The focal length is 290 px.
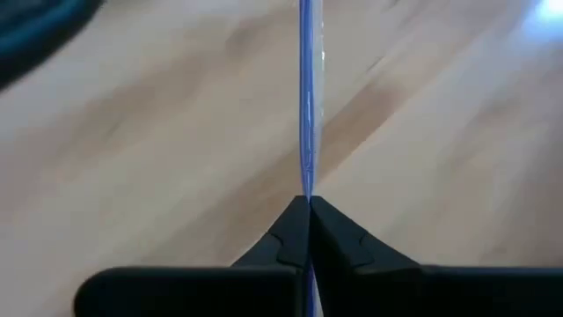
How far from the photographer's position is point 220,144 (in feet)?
0.552

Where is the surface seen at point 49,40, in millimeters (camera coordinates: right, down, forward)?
(-155, -80, 187)

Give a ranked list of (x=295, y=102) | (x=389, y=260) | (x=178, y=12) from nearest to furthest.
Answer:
(x=389, y=260), (x=295, y=102), (x=178, y=12)

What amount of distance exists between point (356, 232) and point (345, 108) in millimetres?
134

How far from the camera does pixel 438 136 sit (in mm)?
196

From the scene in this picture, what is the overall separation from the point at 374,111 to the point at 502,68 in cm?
14.0

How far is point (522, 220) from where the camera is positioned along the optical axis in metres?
0.173

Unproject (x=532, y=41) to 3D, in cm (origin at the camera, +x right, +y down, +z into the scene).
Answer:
(23.7, -11.4, 26.8)

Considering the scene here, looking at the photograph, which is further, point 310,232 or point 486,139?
point 486,139

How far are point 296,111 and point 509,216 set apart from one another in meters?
0.147

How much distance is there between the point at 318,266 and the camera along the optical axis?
0.087 meters

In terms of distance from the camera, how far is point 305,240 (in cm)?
7.0

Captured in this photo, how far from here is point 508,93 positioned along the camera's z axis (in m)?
0.227

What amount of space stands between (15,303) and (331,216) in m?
0.137

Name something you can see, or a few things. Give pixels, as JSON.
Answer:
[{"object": "thin blue utensil", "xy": [306, 105]}]

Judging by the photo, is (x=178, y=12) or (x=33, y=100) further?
(x=178, y=12)

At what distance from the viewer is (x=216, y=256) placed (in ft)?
0.454

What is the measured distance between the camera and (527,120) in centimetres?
21.6
